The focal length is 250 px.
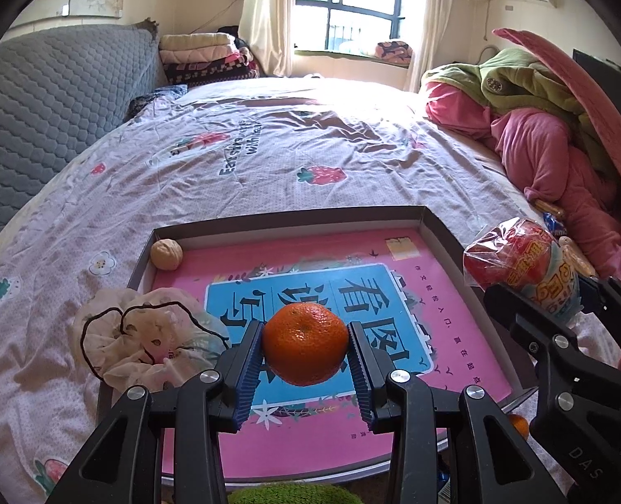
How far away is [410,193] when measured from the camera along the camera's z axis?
13.75 inches

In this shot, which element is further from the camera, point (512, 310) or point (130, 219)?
point (130, 219)

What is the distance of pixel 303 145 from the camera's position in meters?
0.443

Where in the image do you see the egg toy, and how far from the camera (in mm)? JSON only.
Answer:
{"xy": [522, 262], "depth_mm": 86}

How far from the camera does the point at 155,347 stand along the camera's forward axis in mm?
141

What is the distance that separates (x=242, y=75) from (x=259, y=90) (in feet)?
2.276

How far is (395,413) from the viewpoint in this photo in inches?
2.47

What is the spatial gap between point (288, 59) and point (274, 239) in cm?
250.7

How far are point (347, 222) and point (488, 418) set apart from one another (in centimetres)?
23.3

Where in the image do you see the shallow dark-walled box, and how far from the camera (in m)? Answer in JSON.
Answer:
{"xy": [295, 217], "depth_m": 0.257}

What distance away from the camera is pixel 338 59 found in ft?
6.910

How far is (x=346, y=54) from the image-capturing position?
6.825 feet

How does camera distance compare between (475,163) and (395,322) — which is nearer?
(395,322)

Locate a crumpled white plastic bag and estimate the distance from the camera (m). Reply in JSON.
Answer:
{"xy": [147, 338], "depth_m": 0.138}

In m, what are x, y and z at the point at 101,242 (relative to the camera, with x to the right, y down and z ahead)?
(-0.254, -0.015, 0.232)

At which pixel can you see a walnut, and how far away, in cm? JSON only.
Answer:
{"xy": [166, 254], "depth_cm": 21.1}

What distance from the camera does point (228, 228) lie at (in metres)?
0.248

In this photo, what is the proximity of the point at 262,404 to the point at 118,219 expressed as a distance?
0.974 feet

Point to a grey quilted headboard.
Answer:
(52,116)

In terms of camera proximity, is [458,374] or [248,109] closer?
[458,374]

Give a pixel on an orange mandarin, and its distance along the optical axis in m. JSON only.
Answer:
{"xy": [306, 342], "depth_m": 0.097}

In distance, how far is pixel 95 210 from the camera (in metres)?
0.279

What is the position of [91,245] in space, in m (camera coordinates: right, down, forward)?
(-0.269, -0.012, 0.226)
